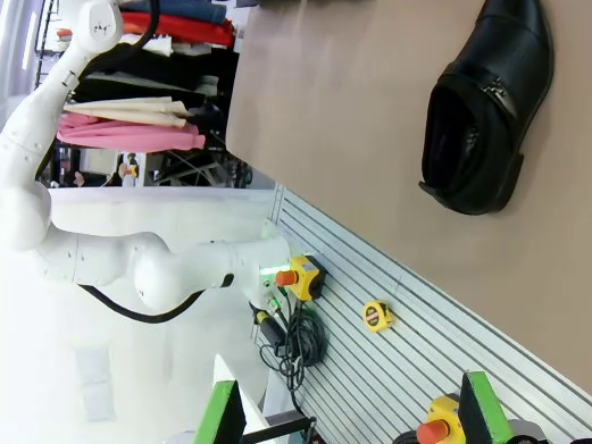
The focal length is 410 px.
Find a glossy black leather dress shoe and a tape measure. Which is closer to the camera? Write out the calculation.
Glossy black leather dress shoe: pixel (489, 93), depth ≈ 33.7 cm
Tape measure: pixel (378, 318), depth ≈ 77.5 cm
Depths: 33.7 < 77.5
Answer: glossy black leather dress shoe
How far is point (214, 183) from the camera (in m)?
3.497
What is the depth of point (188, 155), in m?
3.391
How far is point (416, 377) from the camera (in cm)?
73.3
